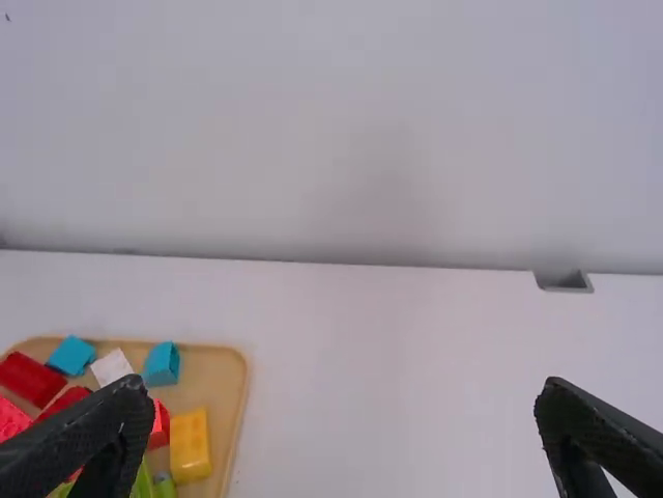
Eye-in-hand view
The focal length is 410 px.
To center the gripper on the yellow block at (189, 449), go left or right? left
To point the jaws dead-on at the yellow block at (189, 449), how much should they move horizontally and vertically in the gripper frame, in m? 0.133 m to the left, 0.235 m down
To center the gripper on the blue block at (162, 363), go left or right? left
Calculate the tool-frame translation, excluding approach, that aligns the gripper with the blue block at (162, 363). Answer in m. 0.176 m to the left, 0.199 m down
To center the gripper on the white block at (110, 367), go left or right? left
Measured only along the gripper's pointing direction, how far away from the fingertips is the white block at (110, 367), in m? approximately 0.246 m
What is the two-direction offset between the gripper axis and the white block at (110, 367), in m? 0.236 m to the left, 0.213 m down
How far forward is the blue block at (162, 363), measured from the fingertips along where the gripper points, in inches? approximately 9.4 in
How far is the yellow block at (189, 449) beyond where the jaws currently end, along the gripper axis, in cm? approximately 16.9 cm
